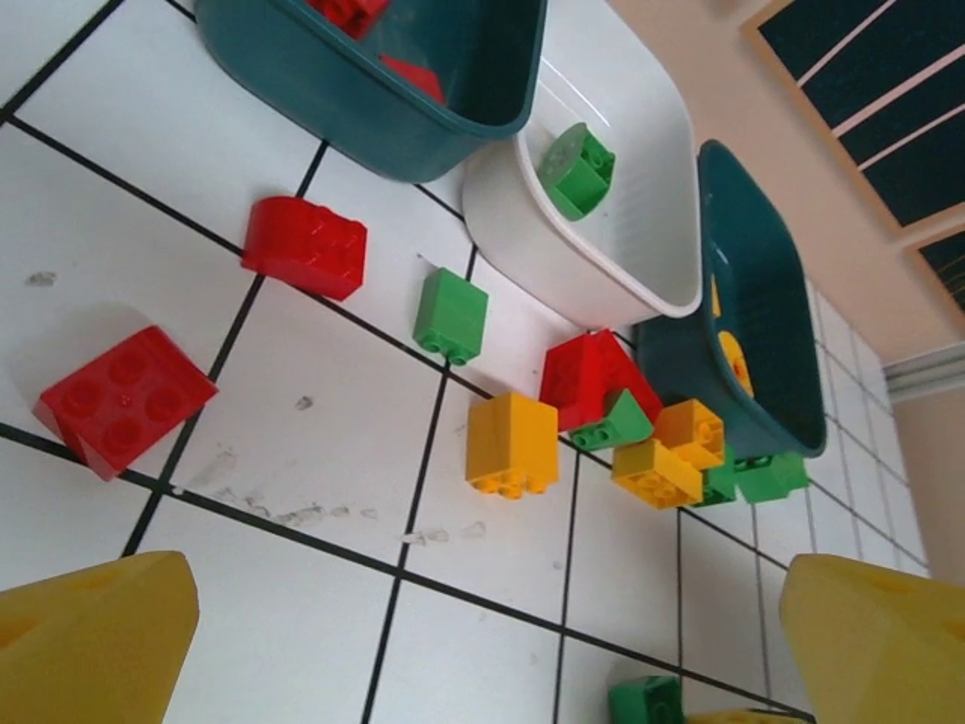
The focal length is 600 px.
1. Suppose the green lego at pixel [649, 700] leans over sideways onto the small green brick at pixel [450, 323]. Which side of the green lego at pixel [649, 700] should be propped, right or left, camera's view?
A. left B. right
A.
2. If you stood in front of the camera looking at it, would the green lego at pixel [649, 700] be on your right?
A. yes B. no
B.
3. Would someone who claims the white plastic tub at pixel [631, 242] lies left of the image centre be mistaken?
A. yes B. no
A.
